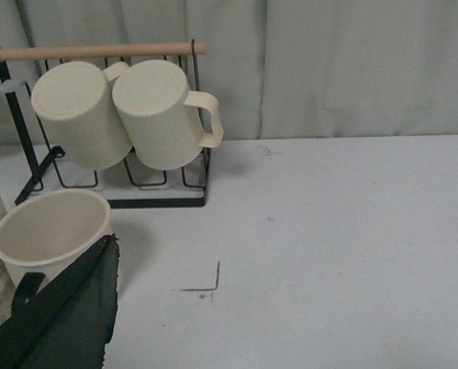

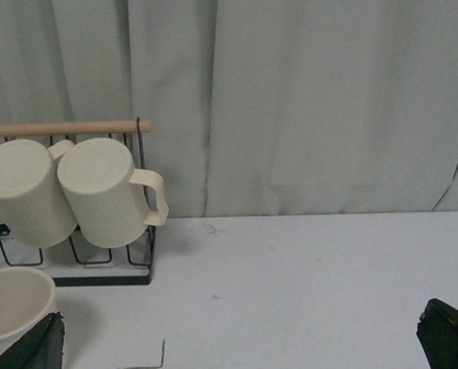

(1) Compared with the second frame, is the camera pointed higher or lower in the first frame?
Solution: Lower.
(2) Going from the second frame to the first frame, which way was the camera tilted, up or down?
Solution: Down.
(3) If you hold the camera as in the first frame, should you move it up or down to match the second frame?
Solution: Up.
